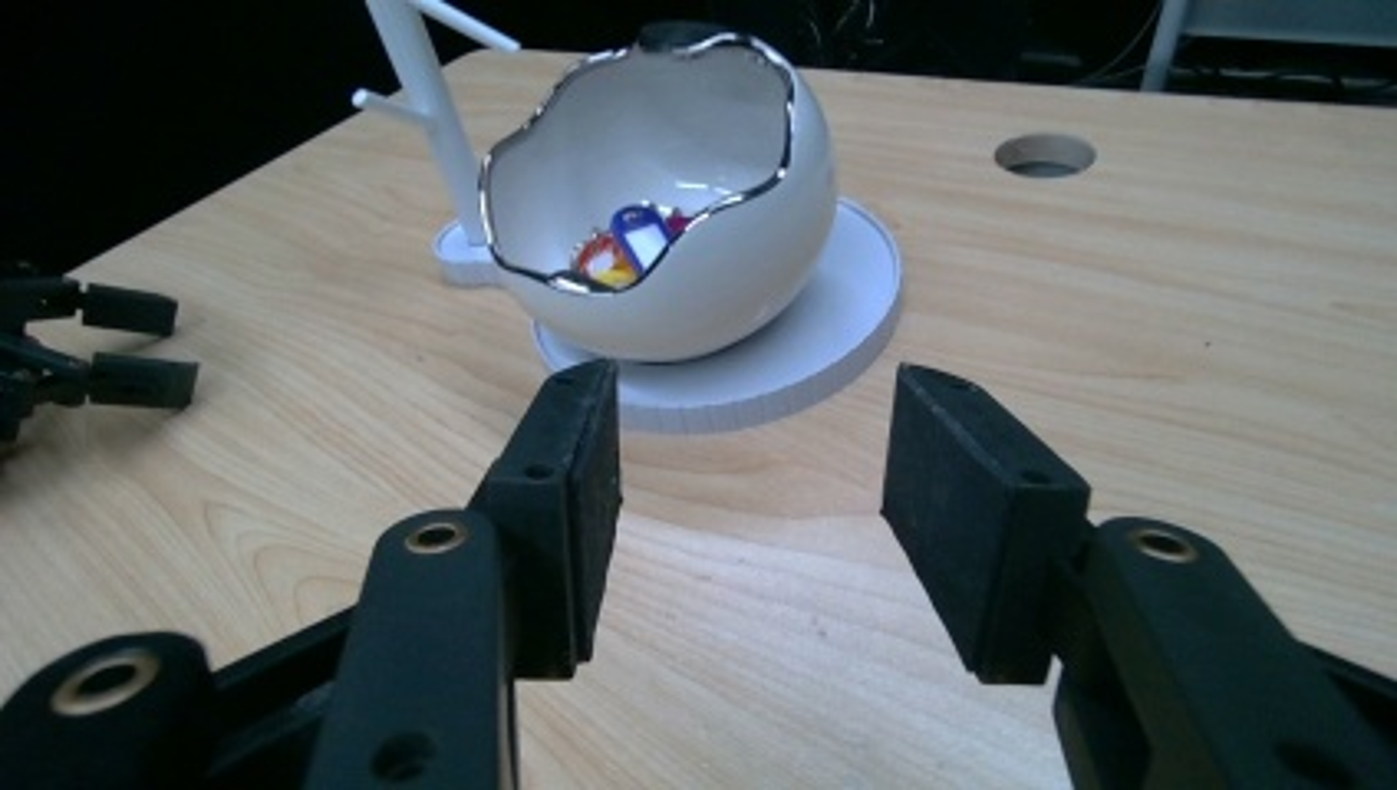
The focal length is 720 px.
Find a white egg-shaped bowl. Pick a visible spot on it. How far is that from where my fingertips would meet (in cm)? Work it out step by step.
Where the fingertips would meet: at (754, 436), depth ≈ 11.2 cm
White egg-shaped bowl: at (680, 126), depth ≈ 31.5 cm
Forward = object depth − fingertip depth = 31.5 − 11.2 = 20.3 cm
Right of the fingertips ≈ -1.6 cm
Down from the fingertips ≈ -12.5 cm
Distance = √(forward² + right² + down²) = √(20.3² + (-1.6)² + (-12.5)²) = 23.9 cm
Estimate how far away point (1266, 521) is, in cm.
21.4
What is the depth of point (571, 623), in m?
0.077
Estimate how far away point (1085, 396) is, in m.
0.260
